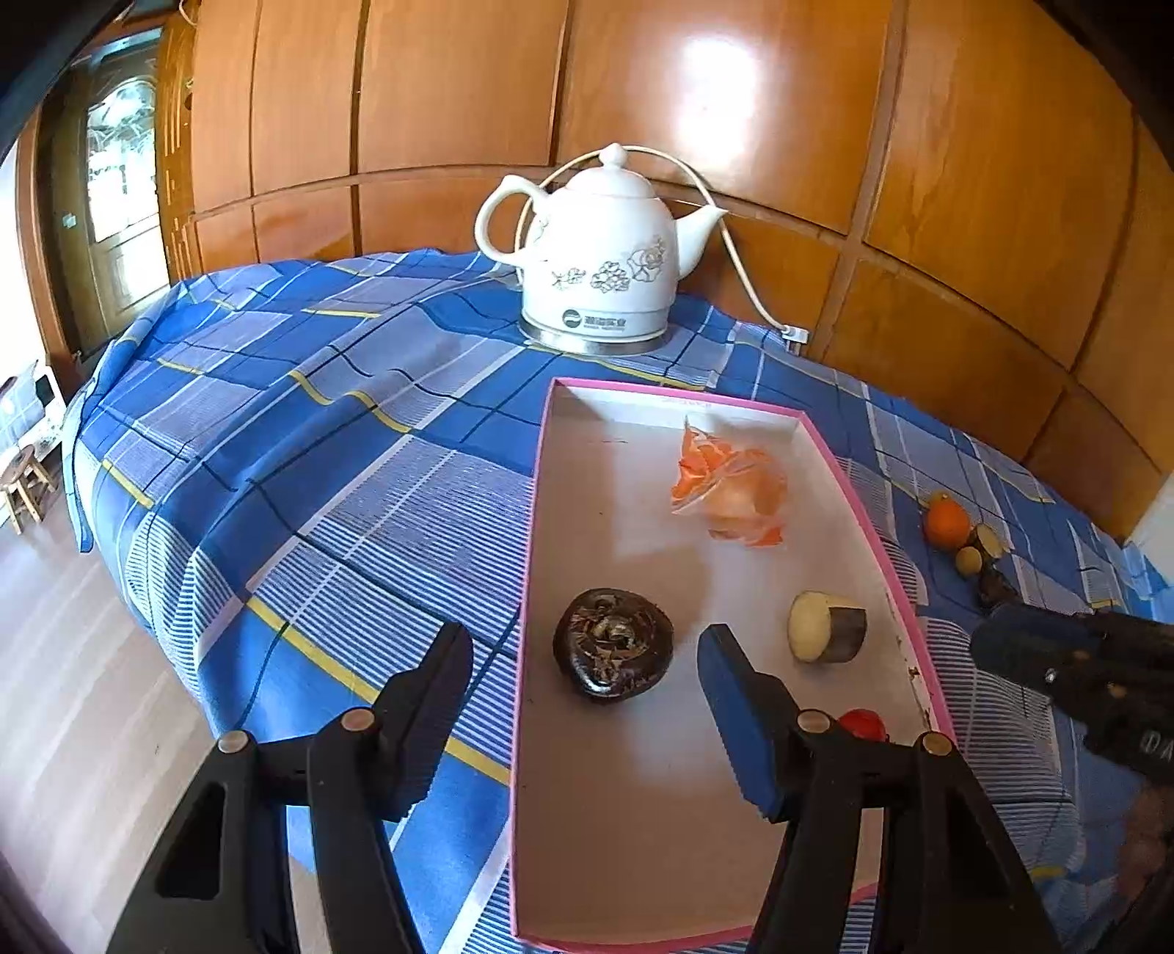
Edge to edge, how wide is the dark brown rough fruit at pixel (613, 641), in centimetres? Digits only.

4.5

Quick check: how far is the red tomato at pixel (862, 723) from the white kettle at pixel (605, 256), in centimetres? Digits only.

36.5

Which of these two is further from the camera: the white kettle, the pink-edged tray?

white kettle

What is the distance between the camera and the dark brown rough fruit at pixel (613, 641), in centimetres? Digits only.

16.3

